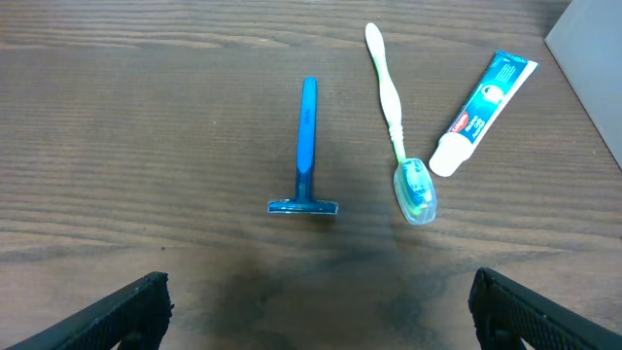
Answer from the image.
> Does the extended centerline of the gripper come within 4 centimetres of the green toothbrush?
No
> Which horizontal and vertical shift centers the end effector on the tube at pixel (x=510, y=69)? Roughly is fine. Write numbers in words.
Fifteen centimetres to the right and four centimetres up
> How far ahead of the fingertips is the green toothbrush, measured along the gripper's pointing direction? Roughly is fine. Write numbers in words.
Nine centimetres
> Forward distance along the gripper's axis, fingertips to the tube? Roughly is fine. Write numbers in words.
Eighteen centimetres
